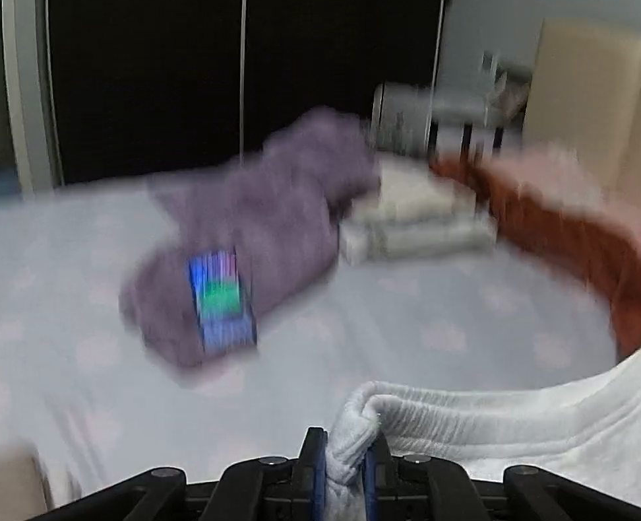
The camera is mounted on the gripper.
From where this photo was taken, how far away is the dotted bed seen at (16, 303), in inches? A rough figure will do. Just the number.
29
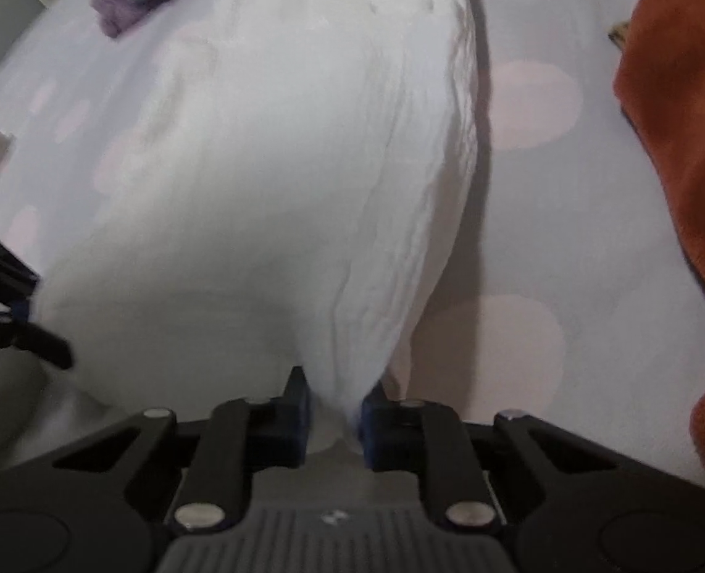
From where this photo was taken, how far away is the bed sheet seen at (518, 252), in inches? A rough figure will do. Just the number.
8
